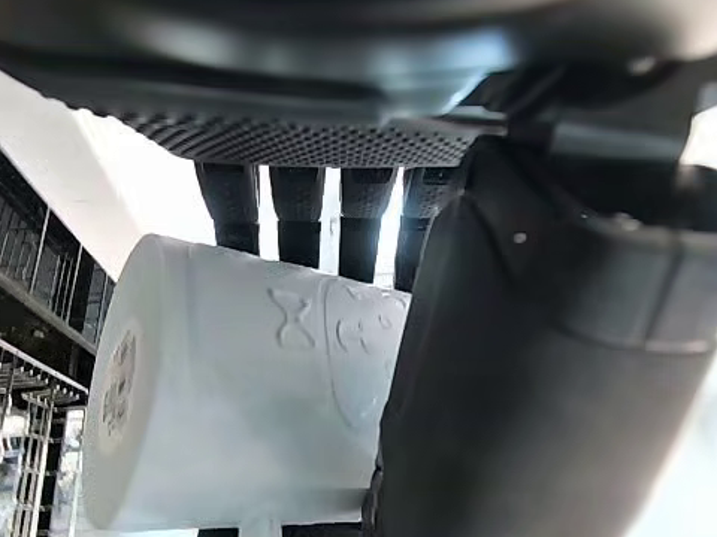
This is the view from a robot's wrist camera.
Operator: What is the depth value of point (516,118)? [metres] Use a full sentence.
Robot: Relative to the camera, point (516,118) sits at a depth of 0.053 metres.
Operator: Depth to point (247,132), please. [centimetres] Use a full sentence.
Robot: From the lens, point (247,132) is about 7.7 centimetres away.
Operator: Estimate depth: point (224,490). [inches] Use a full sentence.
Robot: The z-distance from the camera to point (224,490) is 3.2 inches.
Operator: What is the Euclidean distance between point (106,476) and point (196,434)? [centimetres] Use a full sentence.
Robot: The direct distance between point (106,476) and point (196,434) works out to 2.2 centimetres.
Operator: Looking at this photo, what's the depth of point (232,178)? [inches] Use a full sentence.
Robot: In this image, the depth of point (232,178) is roughly 4.6 inches.
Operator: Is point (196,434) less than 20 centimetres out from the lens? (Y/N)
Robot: Y.
